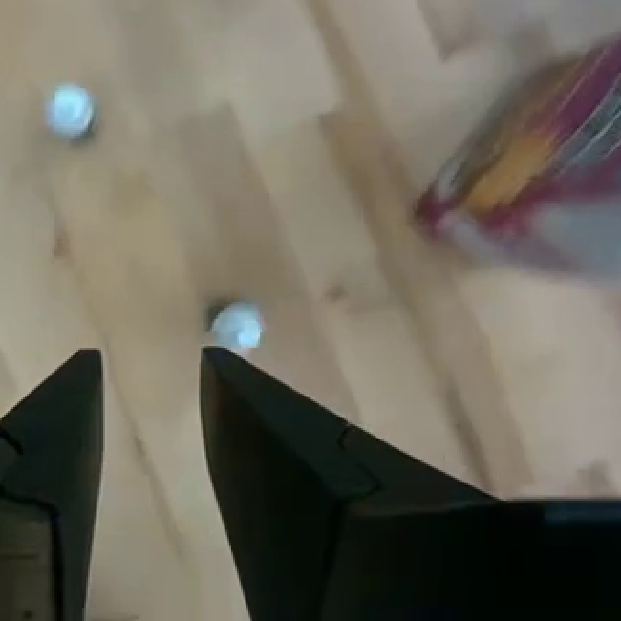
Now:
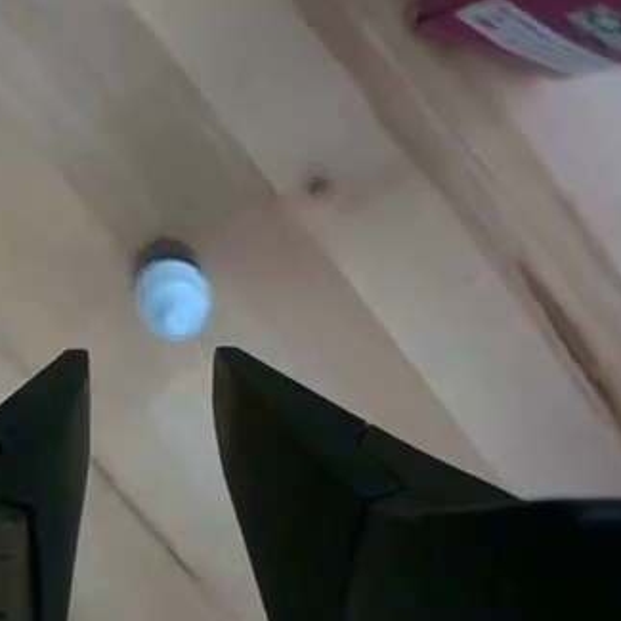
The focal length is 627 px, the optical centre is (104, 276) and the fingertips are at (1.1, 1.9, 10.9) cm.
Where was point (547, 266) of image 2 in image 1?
[462, 385]
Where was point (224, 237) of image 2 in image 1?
[271, 309]
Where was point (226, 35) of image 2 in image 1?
[303, 189]
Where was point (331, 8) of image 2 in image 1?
[367, 193]
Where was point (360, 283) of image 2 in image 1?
[345, 363]
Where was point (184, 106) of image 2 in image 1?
[266, 222]
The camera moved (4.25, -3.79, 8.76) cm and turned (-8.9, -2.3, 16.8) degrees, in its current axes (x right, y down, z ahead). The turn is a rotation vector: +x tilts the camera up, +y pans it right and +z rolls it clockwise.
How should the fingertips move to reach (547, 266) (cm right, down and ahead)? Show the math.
Match in image 1: (462, 385)
Lens distortion: small
With the camera's turn undone = (462, 385) rotated by (8.9, 2.3, -16.8) degrees = (498, 176)
Disparity in y = 176 - 266 = -90 px
Pixels from centre = 176 - 276 = -100 px
Depth = (focal length * move down - pixels from centre * move ahead) / disparity = (627 * (-3.79) - (-100) * 8.76) / (-90) = (-2376.33 - (-876)) / (-90) = -1500.33 / (-90) = 16.7 cm
Right of the camera ≈ 12.0 cm
Down from the camera ≈ -0.3 cm
Offset = (right, down, depth) - fingertips = (12.0, -0.3, 16.7) - (1.1, 1.9, 10.9) = (10.9, -2.2, 5.8) cm
Would the fingertips close on that exact spot? no
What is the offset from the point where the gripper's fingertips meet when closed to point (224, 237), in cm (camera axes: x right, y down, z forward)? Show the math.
Match in image 1: (271, 309)
Lens distortion: small
With the camera's turn undone = (271, 309) rotated by (8.9, 2.3, -16.8) degrees = (288, 158)
Disparity in y = 158 - 237 = -79 px
Pixels from centre = 158 - 276 = -118 px
Depth = (focal length * move down - pixels from centre * move ahead) / disparity = (627 * (-3.79) - (-118) * 8.76) / (-79) = (-2376.33 - (-1033.68)) / (-79) = -1342.65 / (-79) = 17.0 cm
Right of the camera = (x - centre x) * depth / focal length = (224 - 104) * 17.0 / 627 = 3.3 cm
Down from the camera = (y - centre y) * depth / focal length = (237 - 276) * 17.0 / 627 = -1.1 cm
Offset = (right, down, depth) - fingertips = (3.3, -1.1, 17.0) - (1.1, 1.9, 10.9) = (2.2, -3.0, 6.1) cm
Would the fingertips close on that exact spot? no
